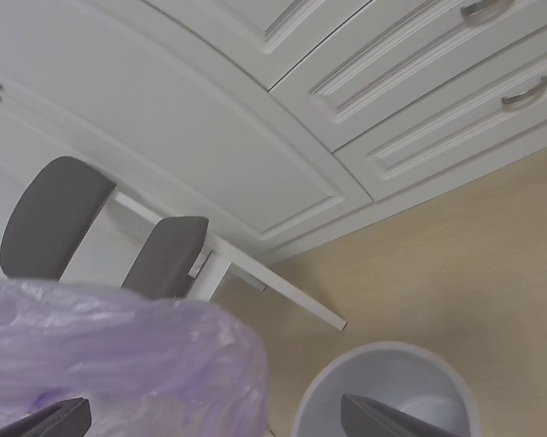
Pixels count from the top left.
The distance from the camera to the surface at x=326, y=169 exceeds that to the surface at x=237, y=80 by 5.5 inches.
